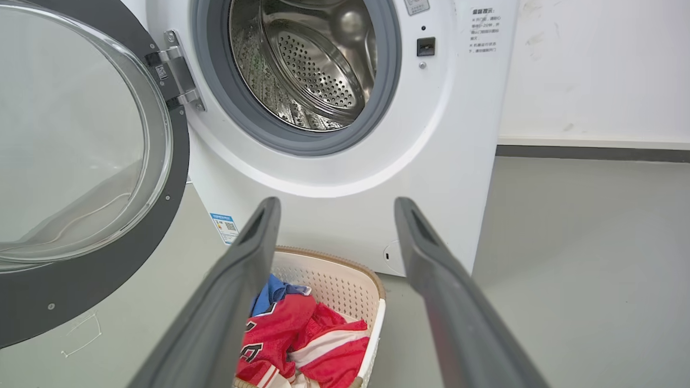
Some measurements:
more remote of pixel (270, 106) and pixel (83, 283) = pixel (270, 106)
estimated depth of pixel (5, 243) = 13.0 inches
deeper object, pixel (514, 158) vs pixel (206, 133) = pixel (514, 158)
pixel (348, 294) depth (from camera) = 22.5 inches
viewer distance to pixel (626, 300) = 22.3 inches
